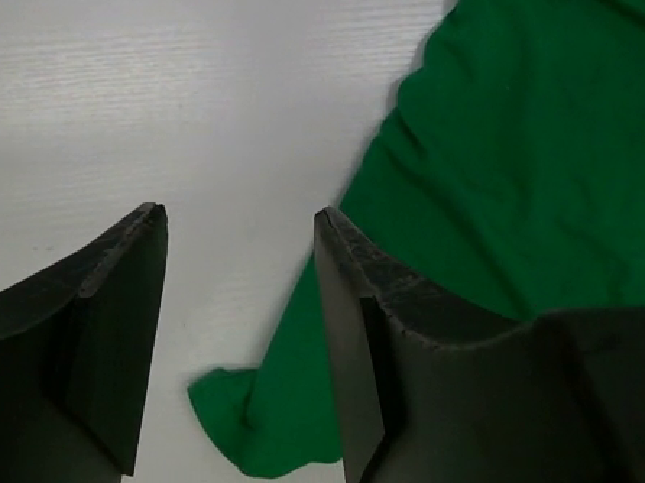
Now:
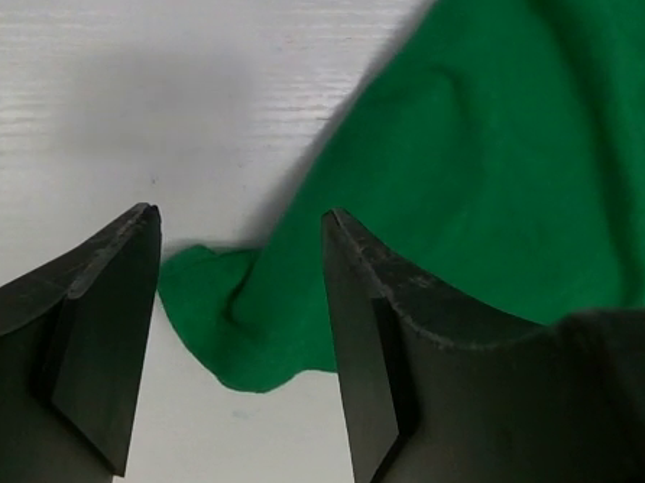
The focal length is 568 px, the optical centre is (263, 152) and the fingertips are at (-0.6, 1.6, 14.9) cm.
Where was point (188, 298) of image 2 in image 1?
[212, 406]
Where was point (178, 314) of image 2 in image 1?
[206, 419]
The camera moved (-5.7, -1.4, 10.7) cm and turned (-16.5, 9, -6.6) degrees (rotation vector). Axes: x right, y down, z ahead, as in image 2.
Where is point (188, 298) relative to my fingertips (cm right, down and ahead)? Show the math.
Match in image 1: (212, 406)
Lens distortion: small
With the camera's turn undone = (212, 406) rotated by (16.5, -9, 6.6) degrees = (109, 220)
Parallax in x = 109 - 188 = -79 px
Pixels from centre = 109 - 263 = -154 px
Depth = (focal length × move right - pixels from centre × move ahead) / parallax = (568 × (-5.7) - (-154) × 10.7) / (-79) = (-3237.6 - (-1647.8)) / (-79) = -1589.8 / (-79) = 20.1 cm
Right of the camera = (x - centre x) × depth / focal length = (188 - 263) × 20.1 / 568 = -2.7 cm
Down from the camera = (y - centre y) × depth / focal length = (298 - 152) × 20.1 / 568 = 5.2 cm
Offset = (right, down, depth) - fingertips = (-2.7, 5.2, 20.1) - (-0.6, 1.6, 14.9) = (-2.1, 3.6, 5.2) cm
If I closed now, would that point be between the fingertips? no
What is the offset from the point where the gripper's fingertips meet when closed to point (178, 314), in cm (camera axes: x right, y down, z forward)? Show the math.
Match in image 1: (206, 419)
Lens distortion: small
With the camera's turn undone = (206, 419) rotated by (16.5, -9, 6.6) degrees = (102, 231)
Parallax in y = 231 - 314 = -83 px
Pixels from centre = 231 - 152 = 79 px
Depth = (focal length × move down - pixels from centre × move ahead) / parallax = (568 × (-1.4) - 79 × 10.7) / (-83) = (-795.2 - 845.3) / (-83) = -1640.5 / (-83) = 19.8 cm
Right of the camera = (x - centre x) × depth / focal length = (178 - 263) × 19.8 / 568 = -3.0 cm
Down from the camera = (y - centre y) × depth / focal length = (314 - 152) × 19.8 / 568 = 5.6 cm
Offset = (right, down, depth) - fingertips = (-3.0, 5.6, 19.8) - (-0.6, 1.6, 14.9) = (-2.4, 4.0, 4.9) cm
If I closed now, would that point be between the fingertips? no
